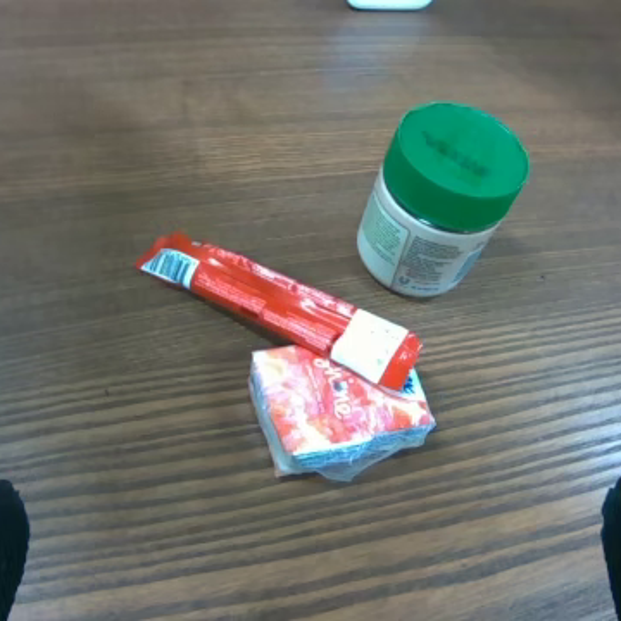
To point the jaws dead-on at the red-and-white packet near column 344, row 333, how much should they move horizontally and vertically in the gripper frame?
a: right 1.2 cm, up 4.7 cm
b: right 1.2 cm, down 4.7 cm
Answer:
b
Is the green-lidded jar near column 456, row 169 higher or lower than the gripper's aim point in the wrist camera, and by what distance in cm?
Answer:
up 1.8 cm
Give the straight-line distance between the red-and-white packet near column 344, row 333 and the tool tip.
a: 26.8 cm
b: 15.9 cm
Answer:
b
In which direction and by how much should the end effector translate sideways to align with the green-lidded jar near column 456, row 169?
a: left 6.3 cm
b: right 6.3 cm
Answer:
b
